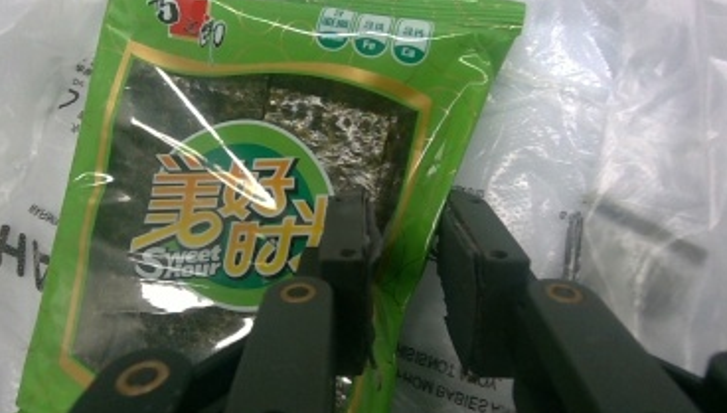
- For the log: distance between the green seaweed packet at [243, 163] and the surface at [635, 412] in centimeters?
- I get 9.5 cm.
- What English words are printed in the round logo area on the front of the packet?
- Sweet Hour
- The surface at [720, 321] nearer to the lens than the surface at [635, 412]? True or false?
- false
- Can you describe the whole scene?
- A shiny green snack packet with a gold border and a window showing dark sheets lies on clear and whitish plastic packaging. The dark jaws of a gripper reach in from the bottom, partly covering the packet's right side. Some of the plastic has dark printed lettering that appears reversed or upside down.
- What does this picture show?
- It shows a dark two-jawed gripper over a green snack packet lying on plastic packaging.
